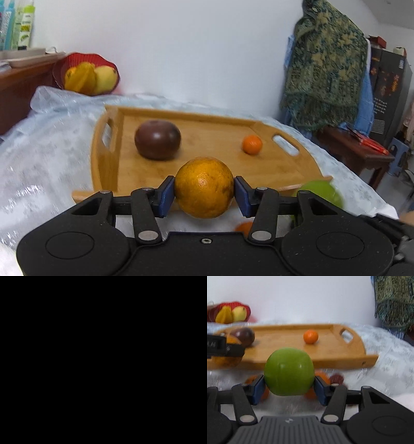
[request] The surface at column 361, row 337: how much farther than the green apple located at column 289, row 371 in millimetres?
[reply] 325 mm.
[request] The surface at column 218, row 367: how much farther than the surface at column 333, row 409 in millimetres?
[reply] 157 mm.
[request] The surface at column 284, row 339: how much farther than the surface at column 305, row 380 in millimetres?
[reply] 256 mm.
